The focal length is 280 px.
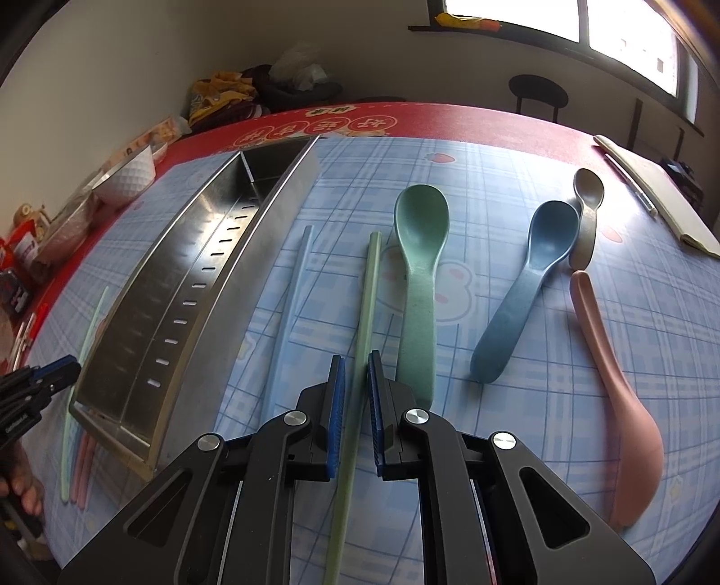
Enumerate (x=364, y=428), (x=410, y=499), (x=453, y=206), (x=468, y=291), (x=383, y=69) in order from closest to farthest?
1. (x=410, y=499)
2. (x=364, y=428)
3. (x=468, y=291)
4. (x=453, y=206)
5. (x=383, y=69)

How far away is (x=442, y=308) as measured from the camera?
0.14 metres

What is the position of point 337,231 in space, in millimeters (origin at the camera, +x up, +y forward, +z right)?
(48, 196, -13)

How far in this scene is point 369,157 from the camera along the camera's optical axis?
10.53 inches

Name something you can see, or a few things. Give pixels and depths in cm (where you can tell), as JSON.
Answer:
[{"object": "dark chair", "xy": [538, 95], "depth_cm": 65.9}, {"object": "notepad", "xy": [653, 194]}, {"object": "long metal utensil tray", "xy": [252, 252], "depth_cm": 15.0}, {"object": "light blue chopstick", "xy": [293, 293], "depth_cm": 15.9}]

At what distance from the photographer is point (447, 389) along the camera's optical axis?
0.384 feet

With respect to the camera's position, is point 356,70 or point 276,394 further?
point 356,70

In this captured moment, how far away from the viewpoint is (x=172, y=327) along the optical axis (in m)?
0.17

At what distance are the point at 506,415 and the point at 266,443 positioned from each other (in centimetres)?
10.1

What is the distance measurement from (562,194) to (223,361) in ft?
0.99

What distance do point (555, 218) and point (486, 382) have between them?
0.13m

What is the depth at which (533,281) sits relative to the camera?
12.1 centimetres

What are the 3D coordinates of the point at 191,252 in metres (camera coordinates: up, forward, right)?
(0.039, 0.201, -0.137)

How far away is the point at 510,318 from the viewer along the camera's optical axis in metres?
0.11

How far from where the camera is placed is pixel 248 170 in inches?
10.40

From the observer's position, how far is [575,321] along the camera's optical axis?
122 millimetres

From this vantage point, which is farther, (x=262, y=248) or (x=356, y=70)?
(x=356, y=70)

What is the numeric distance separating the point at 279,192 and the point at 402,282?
0.325 feet
